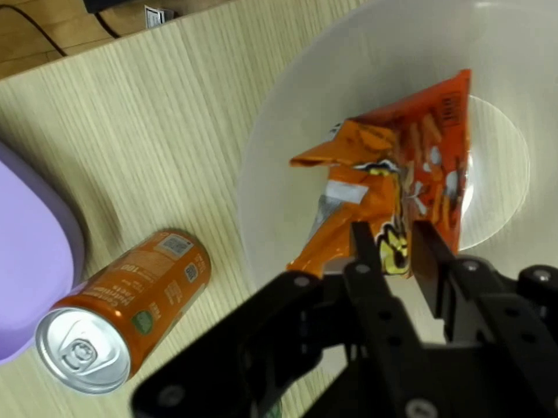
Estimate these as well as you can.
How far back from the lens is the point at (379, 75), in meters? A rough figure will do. The camera is 0.25 meters from the point at (379, 75).
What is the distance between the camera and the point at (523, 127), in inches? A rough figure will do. Somewhere near 9 inches.
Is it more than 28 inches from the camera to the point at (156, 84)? No.
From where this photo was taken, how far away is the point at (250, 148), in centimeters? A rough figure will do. Close to 20 centimeters.
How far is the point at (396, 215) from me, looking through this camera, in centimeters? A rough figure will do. Around 20 centimeters.
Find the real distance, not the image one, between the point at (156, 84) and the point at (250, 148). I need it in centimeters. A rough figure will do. Approximately 12 centimeters.
